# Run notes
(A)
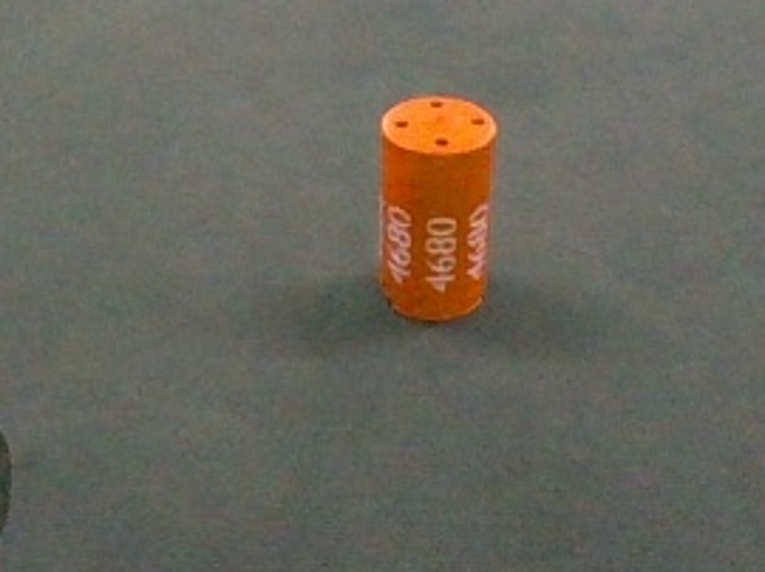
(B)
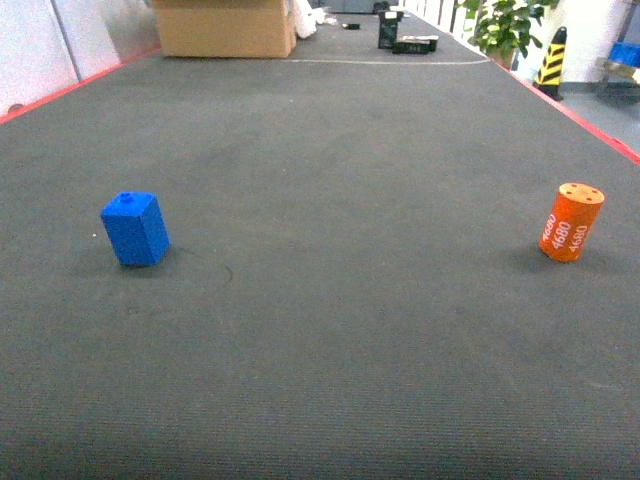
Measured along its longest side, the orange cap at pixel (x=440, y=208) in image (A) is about 89mm.
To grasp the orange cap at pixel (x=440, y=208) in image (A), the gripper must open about 43mm.
